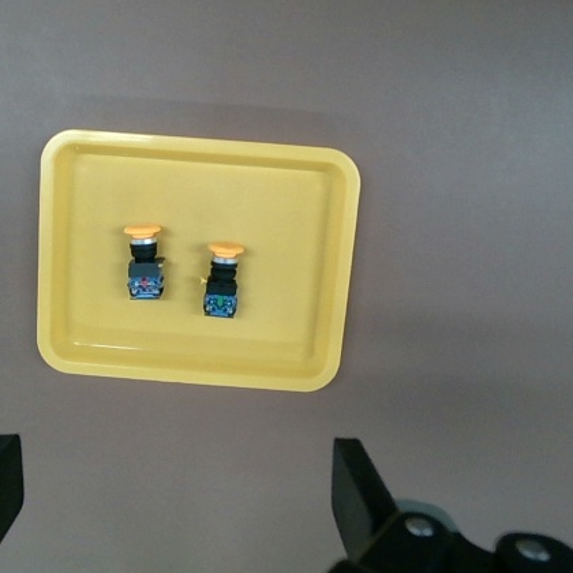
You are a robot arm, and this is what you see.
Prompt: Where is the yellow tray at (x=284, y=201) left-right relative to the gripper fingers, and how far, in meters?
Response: 0.087 m to the right.

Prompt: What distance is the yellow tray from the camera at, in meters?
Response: Roughly 0.581 m.

